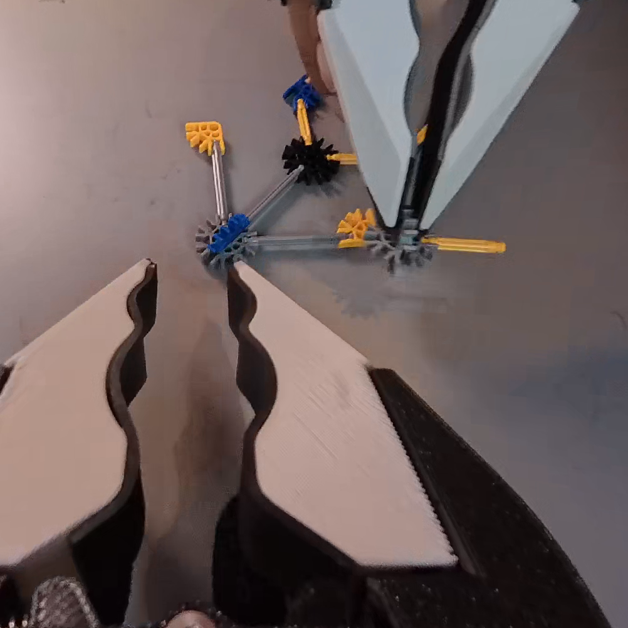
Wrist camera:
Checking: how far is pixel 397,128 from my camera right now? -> I'd estimate 15.1 centimetres.
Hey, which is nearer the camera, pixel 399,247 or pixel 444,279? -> pixel 399,247
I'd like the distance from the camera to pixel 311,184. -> Roughly 20.7 centimetres.
